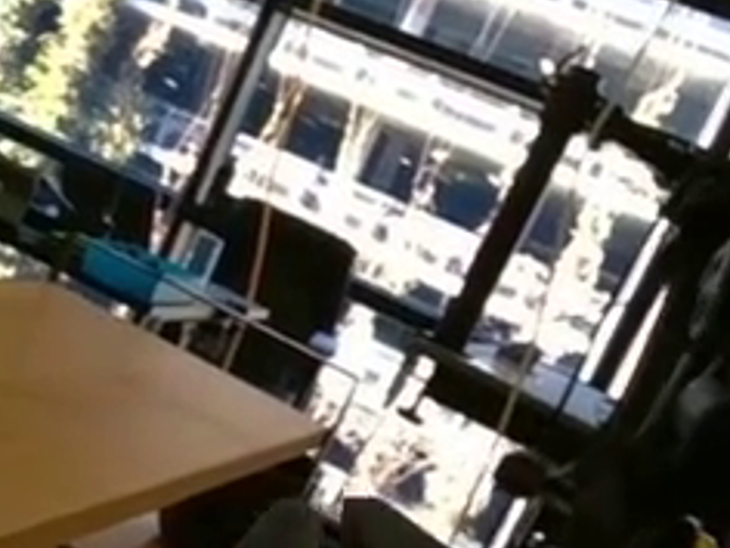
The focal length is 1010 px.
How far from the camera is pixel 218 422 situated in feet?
1.51

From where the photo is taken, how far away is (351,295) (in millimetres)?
3295

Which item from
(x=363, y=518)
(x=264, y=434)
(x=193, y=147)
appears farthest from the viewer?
(x=193, y=147)

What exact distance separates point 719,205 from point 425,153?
8.350 ft

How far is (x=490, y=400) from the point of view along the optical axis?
1277mm

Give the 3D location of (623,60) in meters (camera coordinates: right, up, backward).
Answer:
(0.750, 0.627, -3.174)

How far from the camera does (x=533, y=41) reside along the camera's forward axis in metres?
3.21

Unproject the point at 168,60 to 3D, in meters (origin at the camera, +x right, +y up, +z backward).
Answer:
(-0.668, 0.713, -3.370)

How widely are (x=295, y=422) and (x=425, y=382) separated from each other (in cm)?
83.4

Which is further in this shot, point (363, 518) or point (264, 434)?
point (264, 434)

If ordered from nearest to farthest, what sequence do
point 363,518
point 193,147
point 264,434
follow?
1. point 363,518
2. point 264,434
3. point 193,147

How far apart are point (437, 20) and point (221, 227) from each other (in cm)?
93.6

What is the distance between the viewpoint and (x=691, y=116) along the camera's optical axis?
10.320ft

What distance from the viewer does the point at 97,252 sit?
211.0cm

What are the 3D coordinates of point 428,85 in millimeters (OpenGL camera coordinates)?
(183, 587, -3271)

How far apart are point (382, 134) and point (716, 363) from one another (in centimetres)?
278.6

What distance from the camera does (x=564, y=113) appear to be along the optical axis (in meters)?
1.39

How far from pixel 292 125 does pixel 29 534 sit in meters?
3.11

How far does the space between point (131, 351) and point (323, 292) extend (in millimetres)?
2584

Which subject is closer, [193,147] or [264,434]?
[264,434]

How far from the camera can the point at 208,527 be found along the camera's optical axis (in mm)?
649

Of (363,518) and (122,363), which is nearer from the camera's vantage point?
(363,518)

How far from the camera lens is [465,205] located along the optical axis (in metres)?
3.26
